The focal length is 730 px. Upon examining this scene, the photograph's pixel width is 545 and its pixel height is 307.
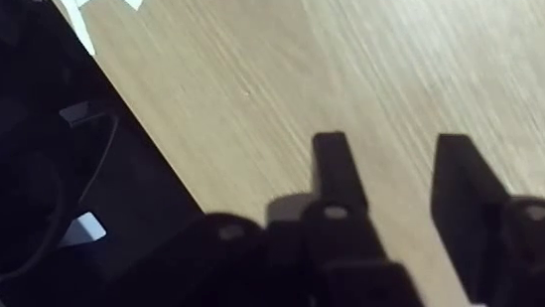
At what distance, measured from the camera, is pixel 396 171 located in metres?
0.45

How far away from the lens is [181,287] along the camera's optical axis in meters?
0.11

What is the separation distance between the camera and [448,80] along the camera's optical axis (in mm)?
390

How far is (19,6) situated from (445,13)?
121.7 cm

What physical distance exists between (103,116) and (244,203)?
0.83 meters

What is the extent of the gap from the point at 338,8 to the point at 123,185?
1.71 metres

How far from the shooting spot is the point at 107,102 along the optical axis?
52.39 inches

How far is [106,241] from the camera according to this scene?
2268 mm

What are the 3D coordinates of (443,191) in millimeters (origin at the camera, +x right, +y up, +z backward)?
(38, -8, -164)

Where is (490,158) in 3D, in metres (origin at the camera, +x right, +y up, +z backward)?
(0.121, -0.002, -0.407)

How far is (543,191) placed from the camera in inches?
15.81

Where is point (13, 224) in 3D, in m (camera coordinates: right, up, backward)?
(-0.477, -0.129, -1.352)

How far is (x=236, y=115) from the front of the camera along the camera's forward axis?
0.49 meters

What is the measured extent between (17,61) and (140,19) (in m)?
0.91

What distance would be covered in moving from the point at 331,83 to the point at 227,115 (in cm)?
9.2

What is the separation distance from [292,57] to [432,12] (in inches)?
3.82

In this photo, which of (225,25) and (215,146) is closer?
(225,25)

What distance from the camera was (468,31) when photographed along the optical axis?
36.6 centimetres

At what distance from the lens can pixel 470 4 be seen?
14.01 inches
